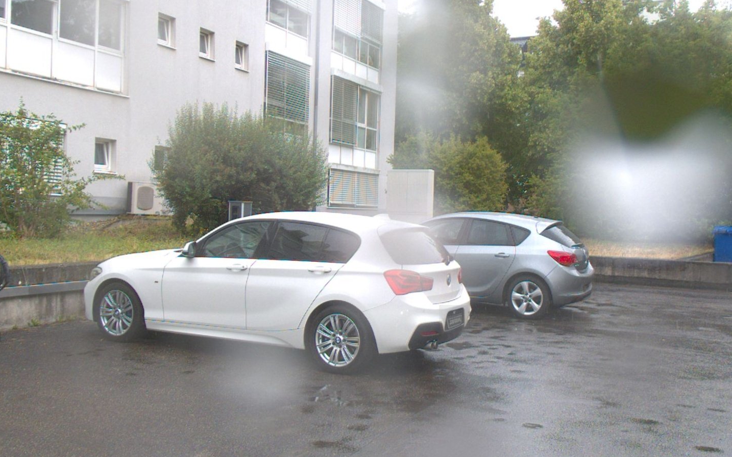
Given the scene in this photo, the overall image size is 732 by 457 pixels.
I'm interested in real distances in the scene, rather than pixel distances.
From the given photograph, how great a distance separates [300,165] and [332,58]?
13003 millimetres

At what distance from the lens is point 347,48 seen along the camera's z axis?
30396 mm

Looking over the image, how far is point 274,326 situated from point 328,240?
0.99m

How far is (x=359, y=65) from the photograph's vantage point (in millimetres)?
30752

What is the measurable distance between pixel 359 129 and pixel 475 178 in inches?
212

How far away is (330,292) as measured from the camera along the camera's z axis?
25.3 ft

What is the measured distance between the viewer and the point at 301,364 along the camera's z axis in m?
7.93

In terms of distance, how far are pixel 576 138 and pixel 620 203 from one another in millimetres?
3110

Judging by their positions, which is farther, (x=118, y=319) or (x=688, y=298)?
(x=688, y=298)

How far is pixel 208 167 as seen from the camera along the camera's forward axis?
49.4 feet

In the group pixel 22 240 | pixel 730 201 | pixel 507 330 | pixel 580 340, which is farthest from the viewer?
pixel 730 201

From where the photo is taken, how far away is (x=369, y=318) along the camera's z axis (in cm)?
760

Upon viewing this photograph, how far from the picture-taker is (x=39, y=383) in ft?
22.3

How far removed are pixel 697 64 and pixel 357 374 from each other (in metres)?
21.5

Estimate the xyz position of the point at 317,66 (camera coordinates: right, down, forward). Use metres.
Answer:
(-1.61, -5.16, 27.43)

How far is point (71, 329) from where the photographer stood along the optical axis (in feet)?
31.2

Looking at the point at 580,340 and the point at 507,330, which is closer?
the point at 580,340

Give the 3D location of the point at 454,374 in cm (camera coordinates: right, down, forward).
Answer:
(83, 131, 777)

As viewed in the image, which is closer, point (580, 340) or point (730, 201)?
point (580, 340)

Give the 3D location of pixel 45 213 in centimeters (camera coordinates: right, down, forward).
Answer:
(-551, -25, 1430)

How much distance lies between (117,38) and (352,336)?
549 inches

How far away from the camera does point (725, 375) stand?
8274mm

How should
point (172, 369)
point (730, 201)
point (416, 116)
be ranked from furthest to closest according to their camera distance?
1. point (416, 116)
2. point (730, 201)
3. point (172, 369)
